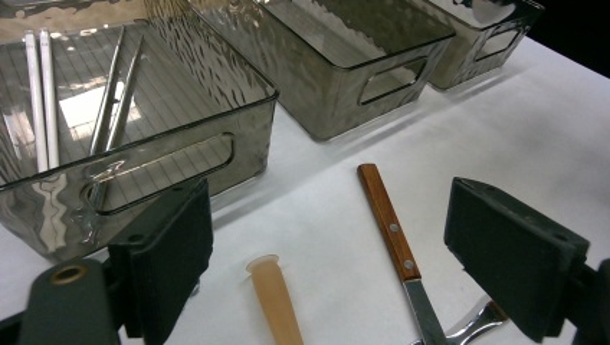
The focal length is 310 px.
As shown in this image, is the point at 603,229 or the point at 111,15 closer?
the point at 603,229

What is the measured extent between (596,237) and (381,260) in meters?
0.195

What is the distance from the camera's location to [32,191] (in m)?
0.134

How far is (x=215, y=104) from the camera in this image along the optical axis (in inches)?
11.17

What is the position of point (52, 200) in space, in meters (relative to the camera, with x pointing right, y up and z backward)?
(-0.117, -0.013, -0.143)

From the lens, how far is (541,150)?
324mm

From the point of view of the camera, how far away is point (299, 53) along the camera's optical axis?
0.797 ft

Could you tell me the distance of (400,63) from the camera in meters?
0.260

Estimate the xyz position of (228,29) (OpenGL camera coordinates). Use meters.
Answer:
(-0.080, 0.149, -0.322)

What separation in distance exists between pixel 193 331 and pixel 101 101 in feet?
0.689

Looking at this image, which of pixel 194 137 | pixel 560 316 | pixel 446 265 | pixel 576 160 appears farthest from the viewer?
pixel 576 160

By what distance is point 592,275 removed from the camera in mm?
61

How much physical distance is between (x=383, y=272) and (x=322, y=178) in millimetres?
85

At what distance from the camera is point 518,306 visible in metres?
0.073

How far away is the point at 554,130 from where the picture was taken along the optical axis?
1.150ft

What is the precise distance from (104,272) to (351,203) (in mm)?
196

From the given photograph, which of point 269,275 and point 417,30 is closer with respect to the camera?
point 269,275
